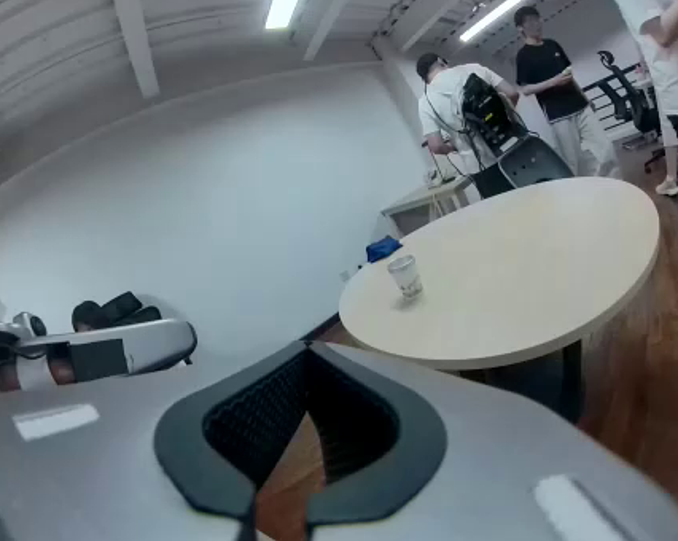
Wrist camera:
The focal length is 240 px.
### Camera-to-point x=274, y=91 range, in feet?
Roughly 6.4 ft

### Camera-to-point x=215, y=134 range, in feet?
Roughly 5.7 ft

### Camera-to-point x=377, y=8 range, in feet?
Roughly 5.8 ft

